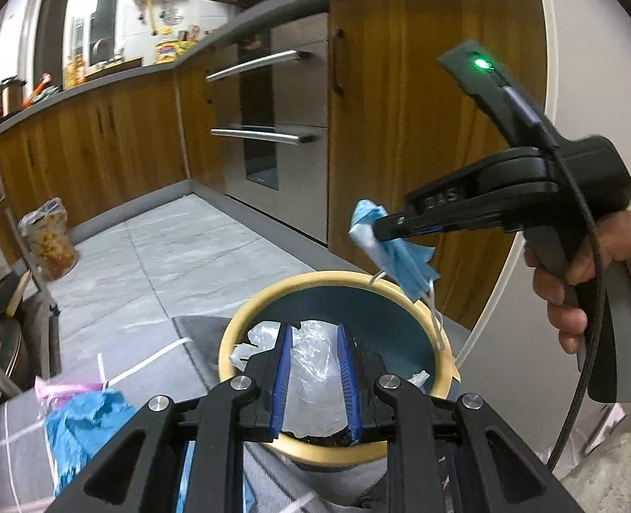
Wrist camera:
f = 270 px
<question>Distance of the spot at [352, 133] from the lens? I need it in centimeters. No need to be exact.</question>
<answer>The camera is 52 cm from the spot at [352, 133].</answer>
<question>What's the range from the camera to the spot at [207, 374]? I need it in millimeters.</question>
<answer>Approximately 276 mm.</answer>
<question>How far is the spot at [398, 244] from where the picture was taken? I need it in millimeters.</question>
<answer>212 mm from the camera.</answer>
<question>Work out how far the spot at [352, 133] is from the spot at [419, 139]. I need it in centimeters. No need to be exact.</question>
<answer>They're about 15 cm apart.</answer>
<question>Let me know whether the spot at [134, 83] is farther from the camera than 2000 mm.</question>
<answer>no</answer>
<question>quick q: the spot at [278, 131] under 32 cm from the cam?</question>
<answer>no</answer>
